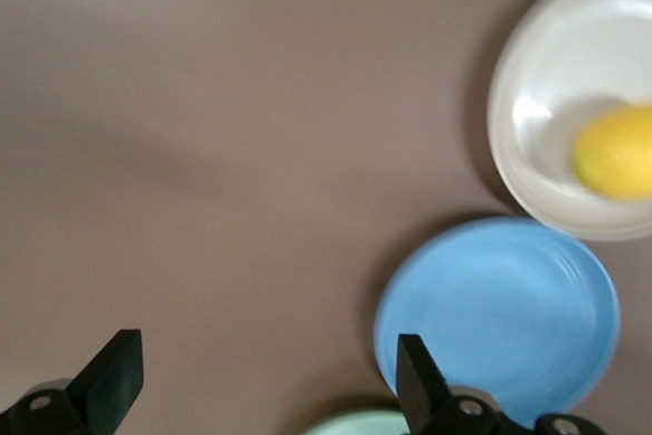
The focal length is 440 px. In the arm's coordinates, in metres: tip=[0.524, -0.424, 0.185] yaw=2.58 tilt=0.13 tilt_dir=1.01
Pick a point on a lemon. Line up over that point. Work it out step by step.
Lemon: pixel (614, 149)
Spot straight below the gripper: (284, 220)
Gap right in the picture ≈ 0.225 m
Gap up in the picture ≈ 0.055 m
Picture right, in the arm's axes = (cos(yaw), sin(yaw)) = (cos(2.58), sin(2.58)) = (-0.846, 0.533)
Picture up, in the arm's axes = (-sin(yaw), cos(yaw)) = (-0.533, -0.846)
Move = gap right × picture right + gap up × picture up = 0.225 × (-0.846, 0.533) + 0.055 × (-0.533, -0.846) = (-0.220, 0.073) m
Target = tip + move = (0.524, -0.424) + (-0.220, 0.073) = (0.304, -0.351) m
Length of the move = √((-0.220)² + 0.073²) = 0.232 m
Lined up before moving (within 0.02 m)? 0.232 ≥ 0.02, so no
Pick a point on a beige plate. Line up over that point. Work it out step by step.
Beige plate: pixel (563, 50)
Spot straight below the gripper: (284, 220)
Gap right in the picture ≈ 0.203 m
Gap up in the picture ≈ 0.122 m
Picture right, in the arm's axes = (cos(yaw), sin(yaw)) = (cos(2.58), sin(2.58)) = (-0.846, 0.533)
Picture up, in the arm's axes = (-sin(yaw), cos(yaw)) = (-0.533, -0.846)
Move = gap right × picture right + gap up × picture up = 0.203 × (-0.846, 0.533) + 0.122 × (-0.533, -0.846) = (-0.237, 0.005) m
Target = tip + move = (0.524, -0.424) + (-0.237, 0.005) = (0.287, -0.419) m
Length of the move = √((-0.237)² + 0.005²) = 0.237 m
Lined up before moving (within 0.02 m)? 0.237 ≥ 0.02, so no
